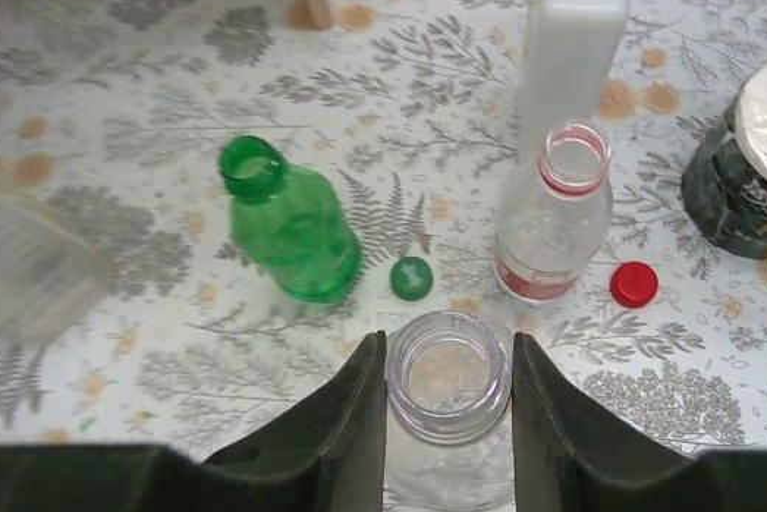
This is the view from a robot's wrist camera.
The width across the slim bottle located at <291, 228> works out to 5.8 centimetres.
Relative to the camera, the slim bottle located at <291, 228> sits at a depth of 29.7 centimetres.
